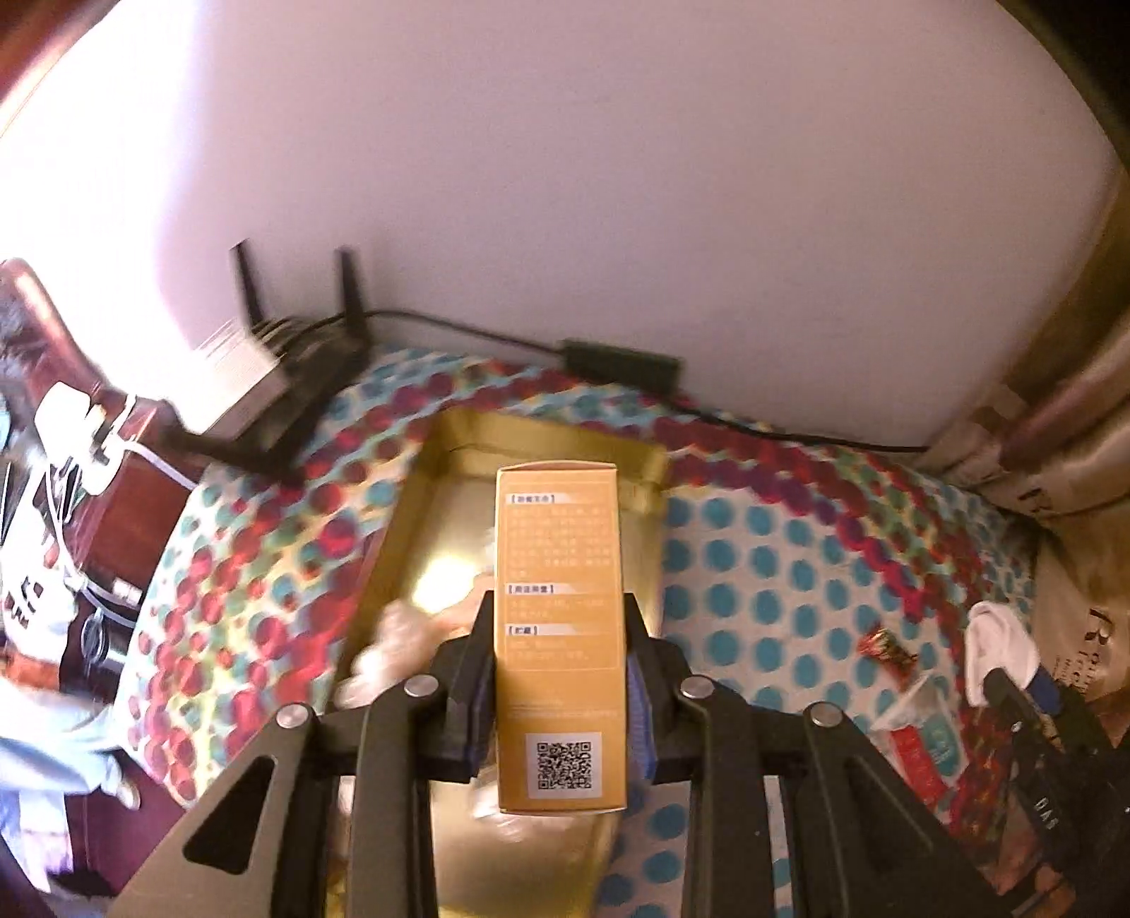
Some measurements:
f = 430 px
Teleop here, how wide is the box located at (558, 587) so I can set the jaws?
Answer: 3.0 cm
